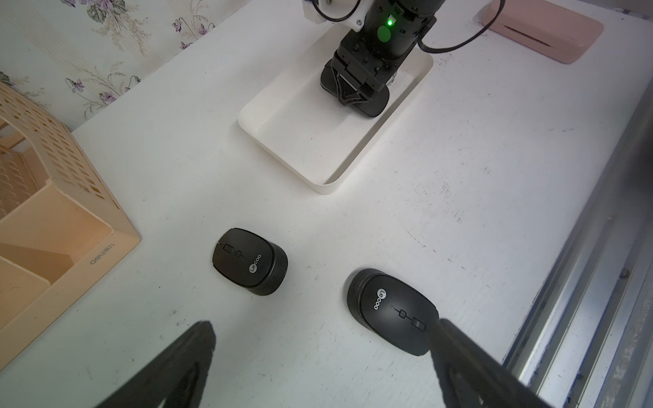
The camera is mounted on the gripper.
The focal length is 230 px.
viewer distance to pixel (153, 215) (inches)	13.3
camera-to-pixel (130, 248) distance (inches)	12.2
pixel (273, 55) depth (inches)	17.5
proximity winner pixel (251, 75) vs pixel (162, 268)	pixel (162, 268)
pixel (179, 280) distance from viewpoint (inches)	11.7
